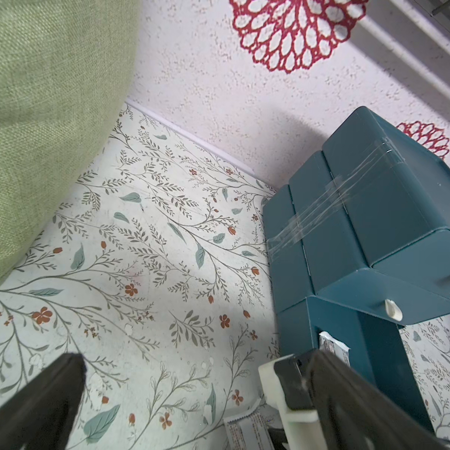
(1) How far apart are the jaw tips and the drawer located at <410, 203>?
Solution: Roughly 27.1 centimetres
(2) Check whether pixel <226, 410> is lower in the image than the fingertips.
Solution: Yes
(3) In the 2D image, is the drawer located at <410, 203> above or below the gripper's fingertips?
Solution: Above
